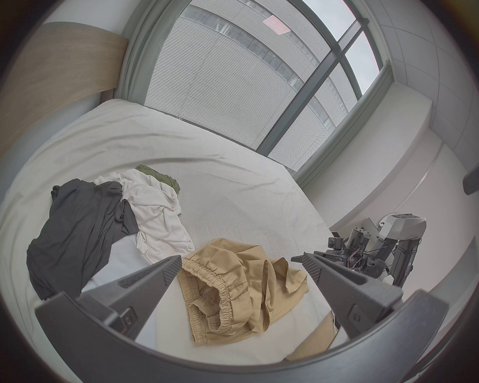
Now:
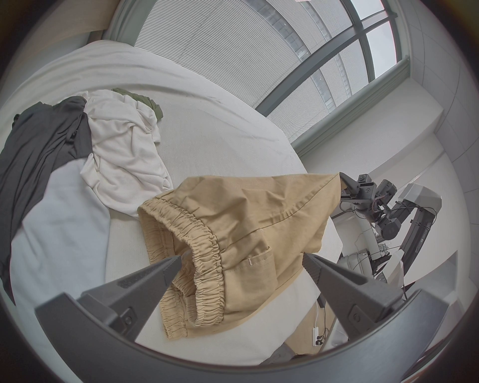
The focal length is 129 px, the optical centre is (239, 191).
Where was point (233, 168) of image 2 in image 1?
[237, 223]
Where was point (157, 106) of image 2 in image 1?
[175, 182]
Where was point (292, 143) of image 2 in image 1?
[296, 172]
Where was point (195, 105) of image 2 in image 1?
[203, 169]
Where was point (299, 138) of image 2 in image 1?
[303, 166]
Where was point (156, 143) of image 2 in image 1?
[178, 215]
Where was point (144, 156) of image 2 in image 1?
[174, 229]
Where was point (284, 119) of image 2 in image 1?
[284, 155]
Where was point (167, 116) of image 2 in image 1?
[183, 187]
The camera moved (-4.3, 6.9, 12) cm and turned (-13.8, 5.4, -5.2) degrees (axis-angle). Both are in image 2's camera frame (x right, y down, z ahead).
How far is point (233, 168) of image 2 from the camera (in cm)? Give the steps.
Same point in image 1: (237, 223)
Lens distortion: small
With the camera's turn undone = (237, 223) rotated by (13.8, -5.4, 5.2) degrees = (224, 191)
Disparity in y = 191 − 168 = 23 px
Pixels from centre = 191 − 191 = 0 px
Depth = (focal length × move down − pixels from centre × move ahead) / disparity = (129 × 6.9 − 0 × 12) / 23 = (890.1 − 0) / 23 = 890.1 / 23 = 38.7 cm
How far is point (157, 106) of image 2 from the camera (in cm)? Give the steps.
Same point in image 1: (175, 182)
Lens distortion: too large to triangulate
Depth ≈ 26.1 cm
